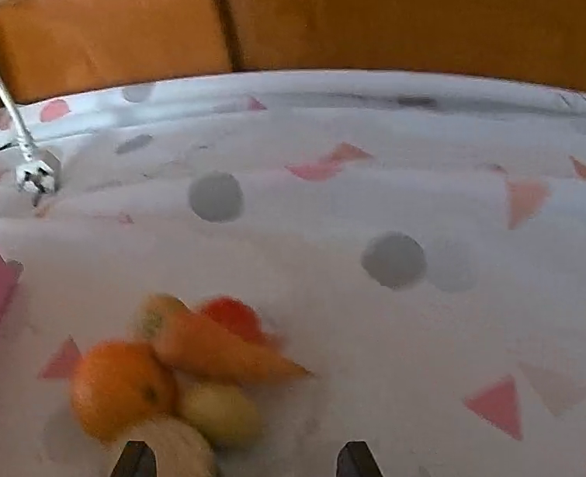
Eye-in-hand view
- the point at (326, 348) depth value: 18.7 cm
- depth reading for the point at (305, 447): 15.4 cm
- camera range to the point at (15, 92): 42.5 cm
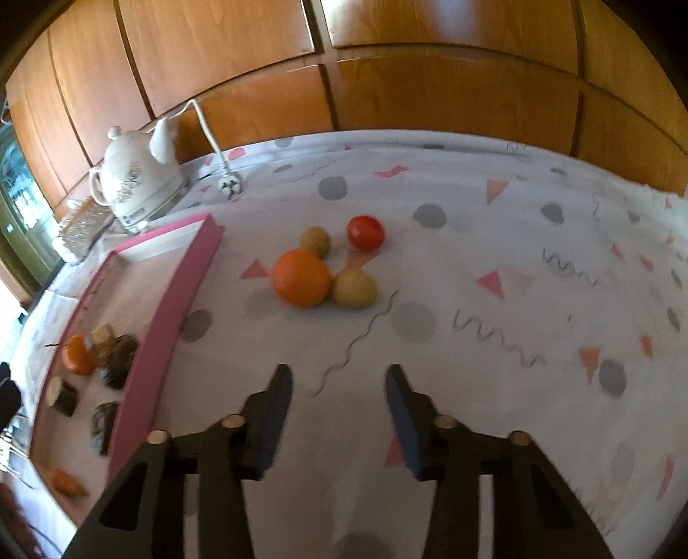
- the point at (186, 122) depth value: 35.5 cm
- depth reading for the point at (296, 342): 15.9 cm
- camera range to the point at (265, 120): 34.8 cm
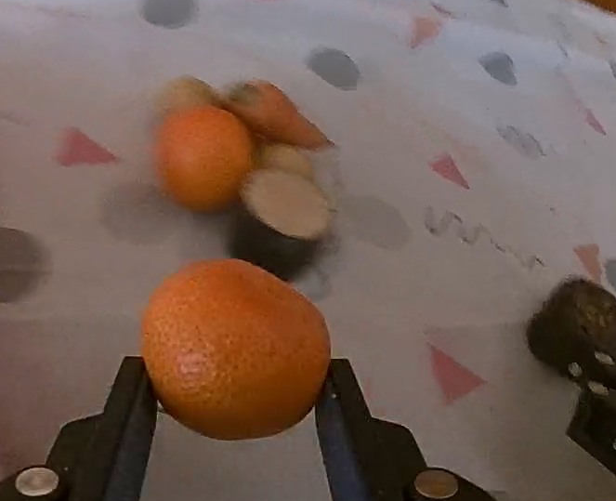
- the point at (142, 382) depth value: 10.4 cm
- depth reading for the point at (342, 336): 20.1 cm
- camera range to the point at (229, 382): 10.0 cm
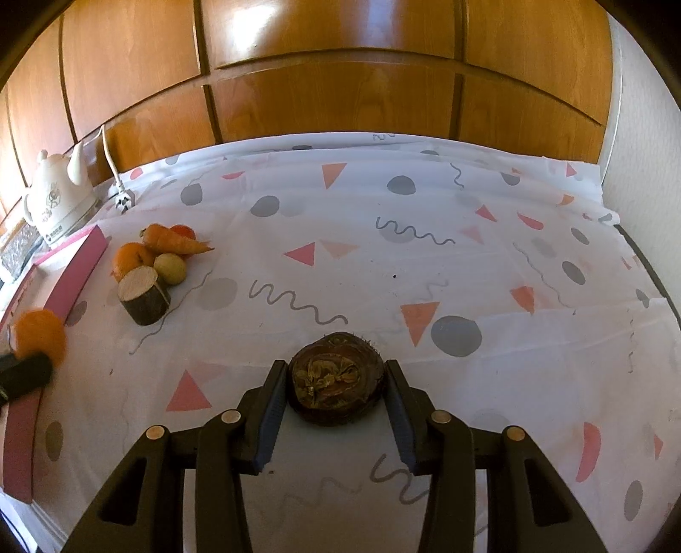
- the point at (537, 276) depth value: 16.3 cm
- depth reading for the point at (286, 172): 24.4 cm
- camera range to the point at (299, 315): 14.9 cm
